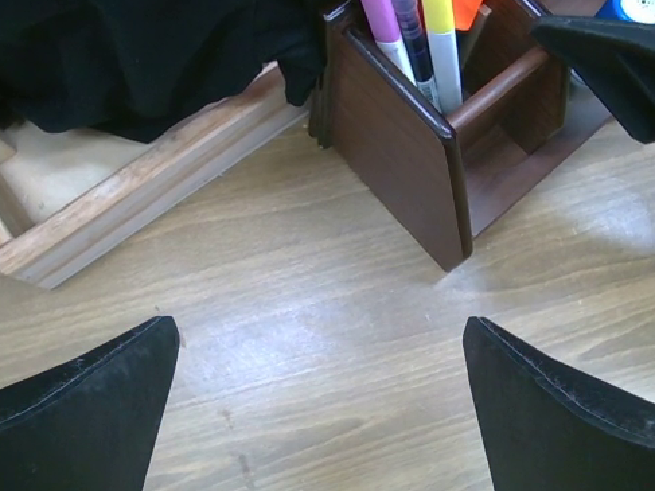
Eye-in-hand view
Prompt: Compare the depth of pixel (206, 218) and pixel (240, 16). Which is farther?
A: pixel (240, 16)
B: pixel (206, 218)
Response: B

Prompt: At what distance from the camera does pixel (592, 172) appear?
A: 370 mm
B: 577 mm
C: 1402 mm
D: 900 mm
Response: A

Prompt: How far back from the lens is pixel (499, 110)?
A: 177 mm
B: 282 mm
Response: B

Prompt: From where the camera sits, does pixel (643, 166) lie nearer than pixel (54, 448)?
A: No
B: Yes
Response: A

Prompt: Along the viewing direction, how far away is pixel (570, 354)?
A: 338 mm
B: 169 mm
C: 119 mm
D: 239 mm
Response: A

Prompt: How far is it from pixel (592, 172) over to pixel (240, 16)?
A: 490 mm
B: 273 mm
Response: B

